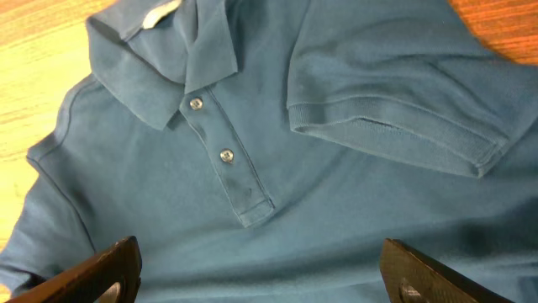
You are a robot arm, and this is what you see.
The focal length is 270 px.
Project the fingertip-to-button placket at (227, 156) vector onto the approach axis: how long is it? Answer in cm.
16.8
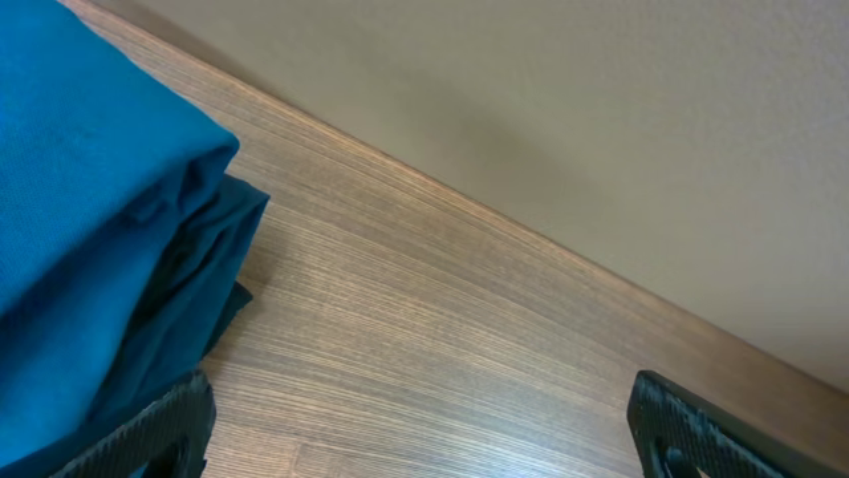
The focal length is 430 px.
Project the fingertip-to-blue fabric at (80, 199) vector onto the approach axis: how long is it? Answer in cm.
9.2
